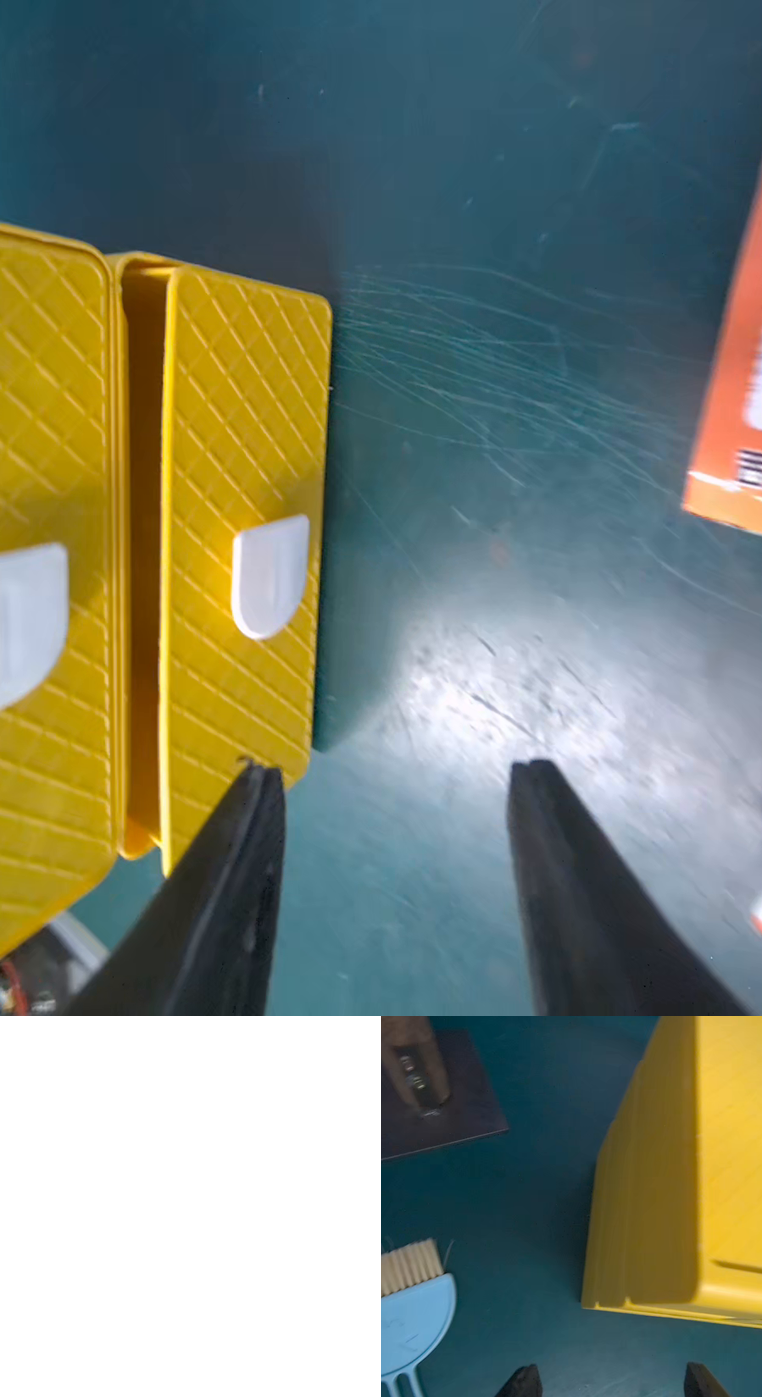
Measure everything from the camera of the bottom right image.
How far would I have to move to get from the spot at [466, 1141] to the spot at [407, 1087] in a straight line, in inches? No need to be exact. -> 3 inches
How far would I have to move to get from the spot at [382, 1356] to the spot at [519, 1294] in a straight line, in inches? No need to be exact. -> 5 inches
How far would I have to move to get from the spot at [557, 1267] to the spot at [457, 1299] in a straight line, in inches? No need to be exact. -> 4 inches
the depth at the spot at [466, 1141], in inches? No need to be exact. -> 13 inches
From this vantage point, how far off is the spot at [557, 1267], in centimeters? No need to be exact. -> 30 centimeters
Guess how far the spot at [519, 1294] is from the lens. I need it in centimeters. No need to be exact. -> 29 centimeters
